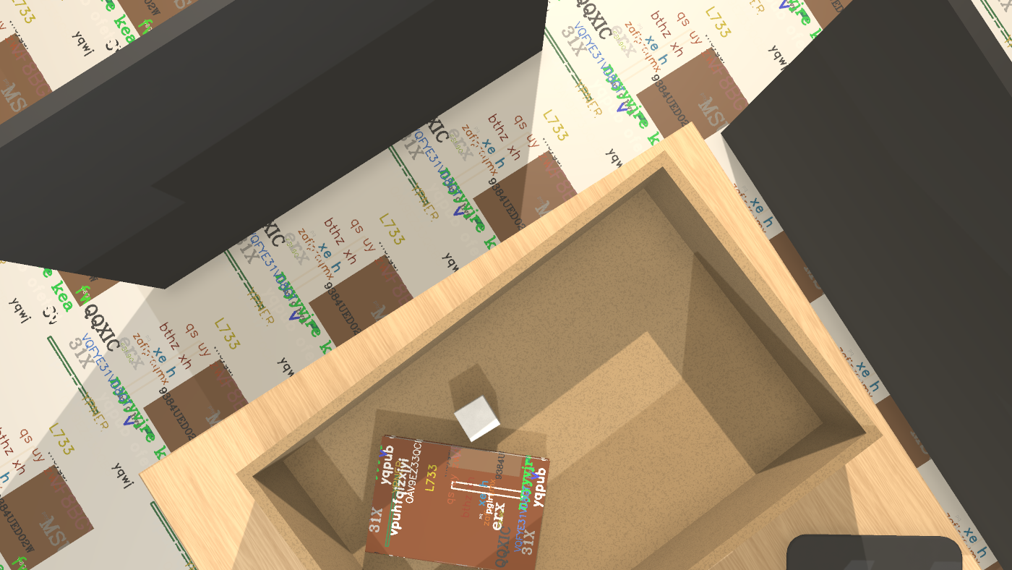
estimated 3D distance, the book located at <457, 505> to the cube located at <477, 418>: 0.11 metres
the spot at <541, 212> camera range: 2.71 metres
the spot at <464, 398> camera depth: 1.79 metres
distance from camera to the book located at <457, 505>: 1.75 metres
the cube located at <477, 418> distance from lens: 1.75 metres
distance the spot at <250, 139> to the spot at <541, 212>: 0.82 metres
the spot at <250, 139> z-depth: 2.02 metres
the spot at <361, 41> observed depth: 1.88 metres
